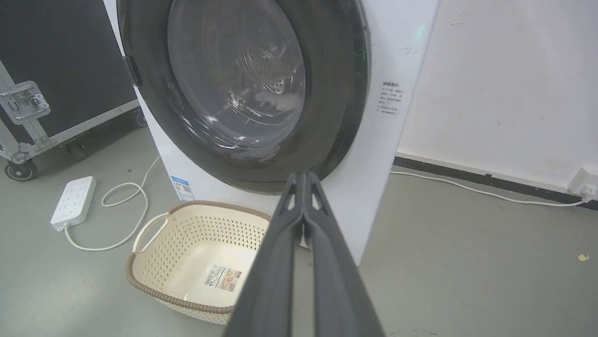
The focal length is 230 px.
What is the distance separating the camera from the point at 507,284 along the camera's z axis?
574 millimetres

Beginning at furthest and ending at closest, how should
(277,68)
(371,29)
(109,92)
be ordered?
(109,92), (277,68), (371,29)

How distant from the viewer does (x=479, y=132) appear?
0.783m

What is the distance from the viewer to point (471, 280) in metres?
0.588

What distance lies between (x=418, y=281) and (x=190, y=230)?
632 millimetres

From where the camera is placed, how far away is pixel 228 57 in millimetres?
448

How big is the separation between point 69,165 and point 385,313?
4.536 ft

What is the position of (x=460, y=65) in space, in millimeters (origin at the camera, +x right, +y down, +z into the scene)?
(518, -318, 704)

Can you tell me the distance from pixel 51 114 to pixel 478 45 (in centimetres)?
151.4

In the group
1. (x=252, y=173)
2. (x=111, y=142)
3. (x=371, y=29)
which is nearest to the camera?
(x=371, y=29)

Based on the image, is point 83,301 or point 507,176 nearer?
point 83,301

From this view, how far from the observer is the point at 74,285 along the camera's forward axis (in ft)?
1.891

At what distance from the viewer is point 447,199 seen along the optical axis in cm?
81.9

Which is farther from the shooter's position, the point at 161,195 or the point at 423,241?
the point at 161,195

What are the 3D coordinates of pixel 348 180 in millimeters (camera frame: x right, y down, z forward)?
(99, 27, 444)

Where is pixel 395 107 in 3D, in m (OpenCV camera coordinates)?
(0.145, -0.086, 0.334)

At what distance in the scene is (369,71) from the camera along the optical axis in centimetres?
31.0

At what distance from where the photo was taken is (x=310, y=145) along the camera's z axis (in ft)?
1.232

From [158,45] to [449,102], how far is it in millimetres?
862

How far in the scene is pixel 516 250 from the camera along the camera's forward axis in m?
0.651

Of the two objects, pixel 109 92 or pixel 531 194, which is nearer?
pixel 531 194

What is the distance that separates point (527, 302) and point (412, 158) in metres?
0.551

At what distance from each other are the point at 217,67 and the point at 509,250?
937 mm
